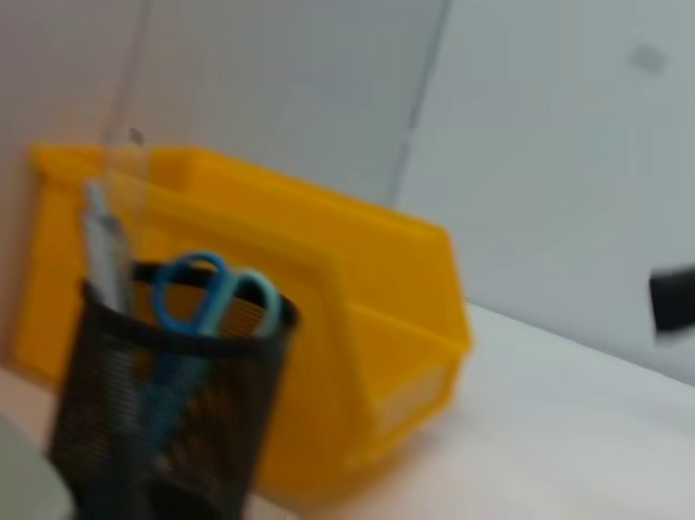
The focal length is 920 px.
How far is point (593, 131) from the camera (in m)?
0.831
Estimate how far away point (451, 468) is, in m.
0.511
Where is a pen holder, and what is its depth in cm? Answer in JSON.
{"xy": [177, 415], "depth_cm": 32.2}
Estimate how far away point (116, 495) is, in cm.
32.4
